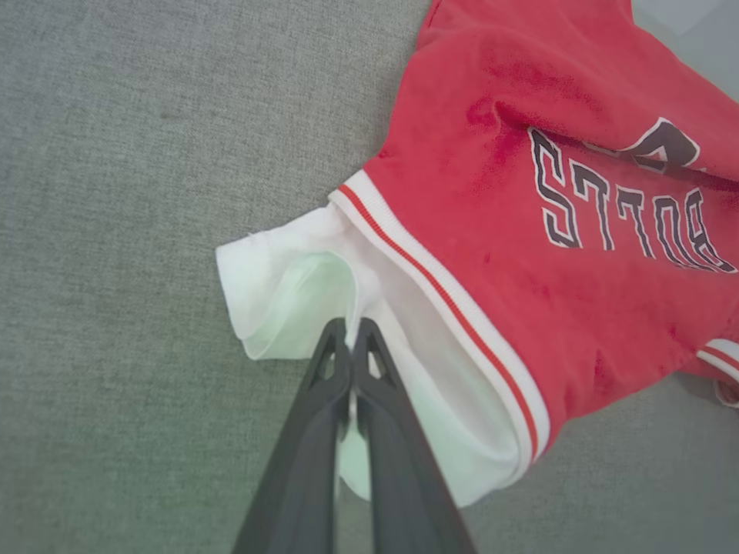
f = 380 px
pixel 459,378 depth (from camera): 0.115 meters
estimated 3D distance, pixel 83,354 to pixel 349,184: 0.105 meters
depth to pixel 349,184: 0.143 meters
